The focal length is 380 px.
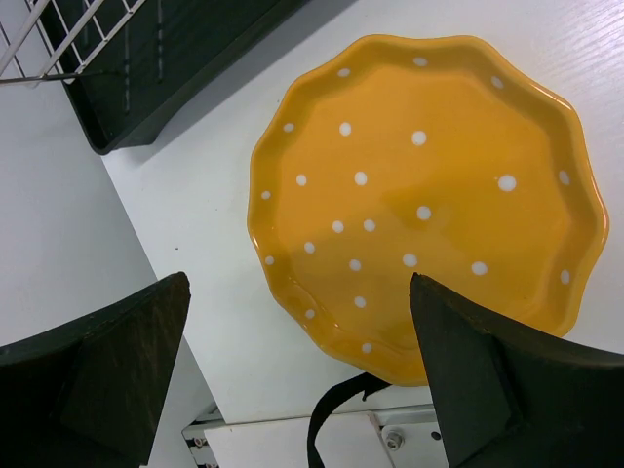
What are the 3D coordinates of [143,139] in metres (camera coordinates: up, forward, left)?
(0.074, 0.299, 0.135)

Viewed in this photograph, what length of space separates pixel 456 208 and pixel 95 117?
0.281 metres

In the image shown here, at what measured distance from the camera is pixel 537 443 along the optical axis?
68mm

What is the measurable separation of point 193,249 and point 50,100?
272mm

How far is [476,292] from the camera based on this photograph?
206 mm

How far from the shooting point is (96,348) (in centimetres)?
8.6

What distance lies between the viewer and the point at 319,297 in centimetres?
25.9

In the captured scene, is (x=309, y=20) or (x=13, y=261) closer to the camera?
(x=309, y=20)

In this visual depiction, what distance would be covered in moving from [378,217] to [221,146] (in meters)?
0.128

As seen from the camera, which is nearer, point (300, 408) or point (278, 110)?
point (278, 110)

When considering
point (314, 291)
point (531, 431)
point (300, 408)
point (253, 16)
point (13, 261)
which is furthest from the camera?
point (13, 261)

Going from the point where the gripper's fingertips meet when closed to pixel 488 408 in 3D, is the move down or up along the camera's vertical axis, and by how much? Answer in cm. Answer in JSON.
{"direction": "down", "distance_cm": 1.9}

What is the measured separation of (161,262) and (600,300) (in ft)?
1.060

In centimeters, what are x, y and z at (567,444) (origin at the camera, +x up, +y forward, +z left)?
(-3.4, 6.1, -4.1)

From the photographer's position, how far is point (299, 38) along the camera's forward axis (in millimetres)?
224

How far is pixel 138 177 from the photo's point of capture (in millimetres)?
332

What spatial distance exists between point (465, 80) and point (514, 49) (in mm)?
24

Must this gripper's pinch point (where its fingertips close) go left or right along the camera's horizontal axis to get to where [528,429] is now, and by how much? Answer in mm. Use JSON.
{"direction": "right", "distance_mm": 45}

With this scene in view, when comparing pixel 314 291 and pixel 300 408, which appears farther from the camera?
pixel 300 408

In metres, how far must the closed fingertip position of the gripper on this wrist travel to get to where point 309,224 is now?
0.105

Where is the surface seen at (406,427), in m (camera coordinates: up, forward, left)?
(-0.127, 0.249, -0.059)

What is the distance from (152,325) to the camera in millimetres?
115

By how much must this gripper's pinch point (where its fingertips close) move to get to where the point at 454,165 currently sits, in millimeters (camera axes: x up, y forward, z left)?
(54, 48, -79)

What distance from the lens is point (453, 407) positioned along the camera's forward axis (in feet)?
0.339

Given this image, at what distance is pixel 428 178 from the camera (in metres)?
0.206

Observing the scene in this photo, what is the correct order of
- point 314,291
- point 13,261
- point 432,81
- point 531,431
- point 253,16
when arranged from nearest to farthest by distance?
point 531,431 < point 432,81 < point 253,16 < point 314,291 < point 13,261

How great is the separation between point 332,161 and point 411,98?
2.27 inches
